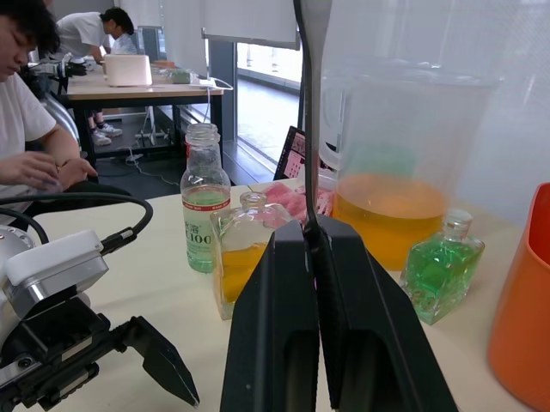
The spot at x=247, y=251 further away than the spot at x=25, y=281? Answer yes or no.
Yes.
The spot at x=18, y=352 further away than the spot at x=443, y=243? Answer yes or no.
No.
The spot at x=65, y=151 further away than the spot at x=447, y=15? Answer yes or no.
Yes.
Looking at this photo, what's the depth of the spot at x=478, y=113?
16.5 inches.
